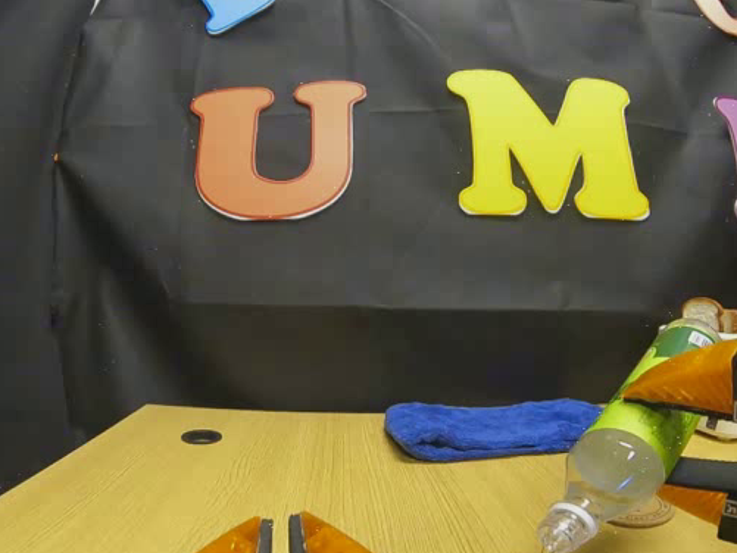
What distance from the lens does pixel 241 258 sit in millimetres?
727

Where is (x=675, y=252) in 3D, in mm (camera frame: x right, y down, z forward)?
(534, -63, 681)

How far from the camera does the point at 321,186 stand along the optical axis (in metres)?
0.74

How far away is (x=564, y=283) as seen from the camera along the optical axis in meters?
0.70

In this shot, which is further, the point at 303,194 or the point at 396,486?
the point at 303,194

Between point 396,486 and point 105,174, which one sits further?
point 105,174

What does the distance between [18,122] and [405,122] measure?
2.275 feet

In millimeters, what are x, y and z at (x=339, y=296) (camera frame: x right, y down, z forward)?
(-44, 34, 710)

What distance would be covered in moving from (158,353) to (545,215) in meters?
0.69

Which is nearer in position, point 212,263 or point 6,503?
point 6,503

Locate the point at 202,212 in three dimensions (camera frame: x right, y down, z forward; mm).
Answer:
(-272, -126, 741)

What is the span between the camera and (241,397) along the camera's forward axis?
0.72 metres

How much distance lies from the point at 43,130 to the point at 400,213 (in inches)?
26.93

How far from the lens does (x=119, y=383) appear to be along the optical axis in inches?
28.48

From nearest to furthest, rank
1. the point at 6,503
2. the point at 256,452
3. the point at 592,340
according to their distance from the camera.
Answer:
the point at 6,503
the point at 256,452
the point at 592,340

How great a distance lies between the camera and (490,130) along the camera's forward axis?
28.74 inches

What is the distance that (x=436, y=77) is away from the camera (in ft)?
2.46

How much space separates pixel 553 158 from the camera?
0.72m

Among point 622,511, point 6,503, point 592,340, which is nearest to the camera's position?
point 622,511

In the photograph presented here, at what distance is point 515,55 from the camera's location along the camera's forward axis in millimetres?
740

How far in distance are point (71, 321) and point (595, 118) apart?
101.5 centimetres

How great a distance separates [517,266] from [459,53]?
1.439 ft

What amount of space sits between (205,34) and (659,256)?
3.136ft
